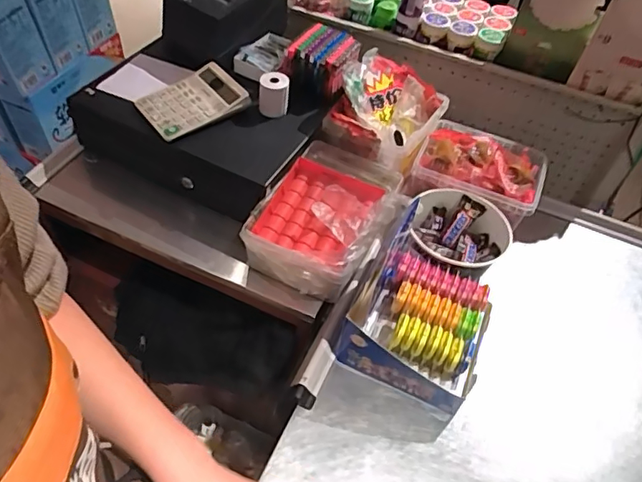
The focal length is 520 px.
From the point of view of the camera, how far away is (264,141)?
868 millimetres

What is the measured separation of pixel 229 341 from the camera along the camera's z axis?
905 millimetres

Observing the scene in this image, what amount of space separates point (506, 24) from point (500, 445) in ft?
2.77

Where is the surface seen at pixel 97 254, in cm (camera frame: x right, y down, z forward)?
(-43.9, 2.6, 98.9)

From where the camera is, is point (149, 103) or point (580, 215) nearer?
point (149, 103)

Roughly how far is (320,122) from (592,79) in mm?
535

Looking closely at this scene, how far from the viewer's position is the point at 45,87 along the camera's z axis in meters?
1.20

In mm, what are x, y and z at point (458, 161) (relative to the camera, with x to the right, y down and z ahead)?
(223, -129, 863)

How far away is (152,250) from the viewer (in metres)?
0.83

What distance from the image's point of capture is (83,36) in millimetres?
1238

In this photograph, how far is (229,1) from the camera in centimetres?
92.0

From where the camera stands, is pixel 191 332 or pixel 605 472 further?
pixel 191 332

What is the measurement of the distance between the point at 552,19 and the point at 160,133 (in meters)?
0.73

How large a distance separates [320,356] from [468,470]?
0.23 meters

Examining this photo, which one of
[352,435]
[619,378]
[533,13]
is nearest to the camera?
[352,435]

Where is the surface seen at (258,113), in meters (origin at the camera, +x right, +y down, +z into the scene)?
(-0.111, -0.223, 0.904)

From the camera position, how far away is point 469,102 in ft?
3.69

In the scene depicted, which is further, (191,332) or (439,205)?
(191,332)

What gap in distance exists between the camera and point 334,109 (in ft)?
2.95

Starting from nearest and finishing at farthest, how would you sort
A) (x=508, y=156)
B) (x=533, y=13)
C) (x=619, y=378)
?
1. (x=619, y=378)
2. (x=508, y=156)
3. (x=533, y=13)

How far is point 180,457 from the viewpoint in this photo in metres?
0.43

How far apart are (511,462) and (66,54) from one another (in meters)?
1.25

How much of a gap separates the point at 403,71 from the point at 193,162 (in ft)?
1.42
